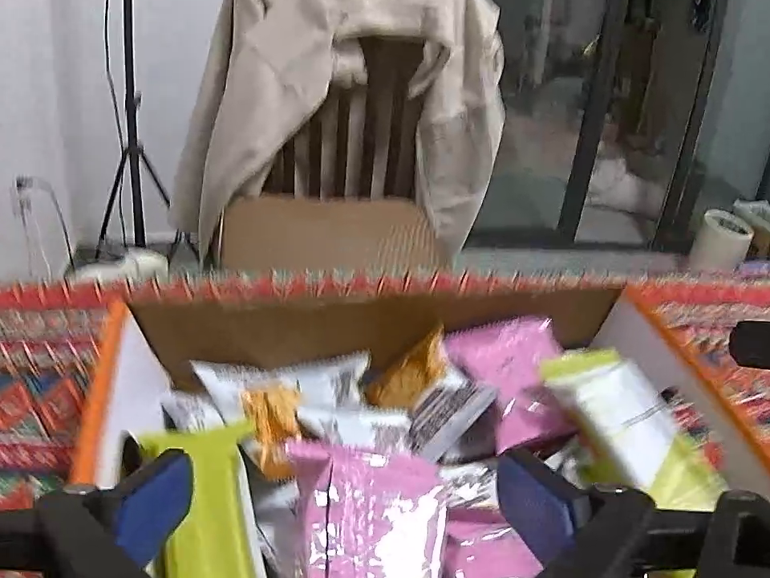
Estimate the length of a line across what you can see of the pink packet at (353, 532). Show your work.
Physical span ≈ 6.0 cm
Edge pixels: (300, 531), (445, 536)
Apparent span = √((445 − 300)² + (536 − 531)²) = 145 px
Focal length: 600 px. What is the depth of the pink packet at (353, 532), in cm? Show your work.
Depth = focal length × physical span / apparent span = 600 × 6.0 / 145 = 24.8 cm
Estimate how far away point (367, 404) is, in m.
0.347
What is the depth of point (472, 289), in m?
0.362
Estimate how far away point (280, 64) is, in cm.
97.0
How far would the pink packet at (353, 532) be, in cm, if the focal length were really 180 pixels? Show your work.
Depth = focal length × physical span / apparent span = 180 × 6.0 / 145 = 7.4 cm
